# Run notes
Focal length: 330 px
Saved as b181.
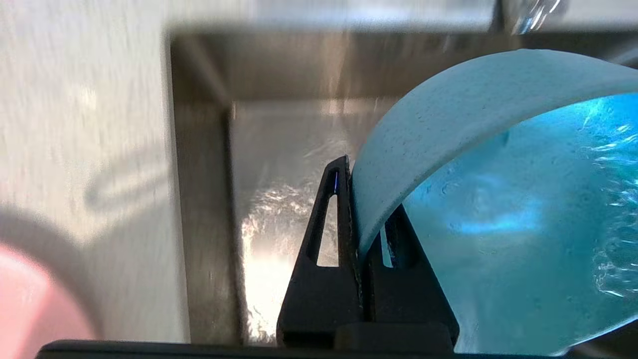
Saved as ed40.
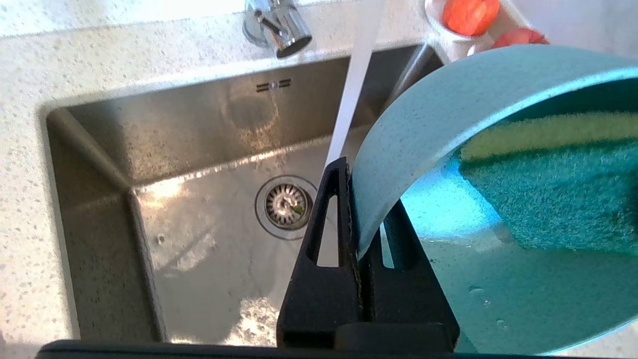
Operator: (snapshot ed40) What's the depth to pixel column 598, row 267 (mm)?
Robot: Roughly 148 millimetres.
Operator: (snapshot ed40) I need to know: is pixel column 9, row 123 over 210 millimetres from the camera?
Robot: yes
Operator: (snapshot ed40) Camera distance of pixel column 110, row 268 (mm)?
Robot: Estimated at 354 millimetres.
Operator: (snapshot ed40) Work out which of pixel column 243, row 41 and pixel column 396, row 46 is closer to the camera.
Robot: Pixel column 243, row 41.
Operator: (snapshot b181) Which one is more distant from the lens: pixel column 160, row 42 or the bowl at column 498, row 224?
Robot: The farther one is pixel column 160, row 42.
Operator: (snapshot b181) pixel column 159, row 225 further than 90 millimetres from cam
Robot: yes
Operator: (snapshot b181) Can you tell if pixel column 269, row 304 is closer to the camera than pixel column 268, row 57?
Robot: no
